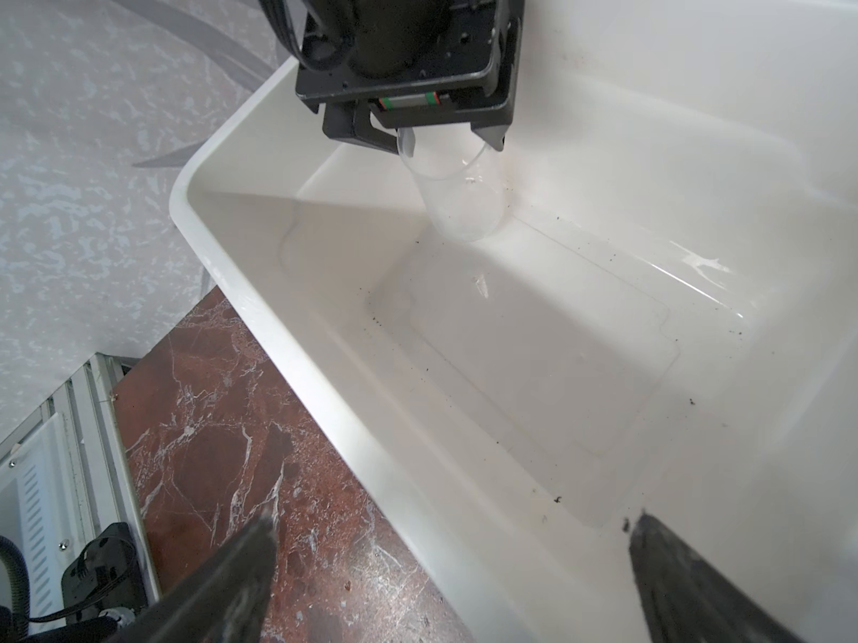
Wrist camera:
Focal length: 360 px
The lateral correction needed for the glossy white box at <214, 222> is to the left.
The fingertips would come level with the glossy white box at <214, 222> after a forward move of 6.0 in.
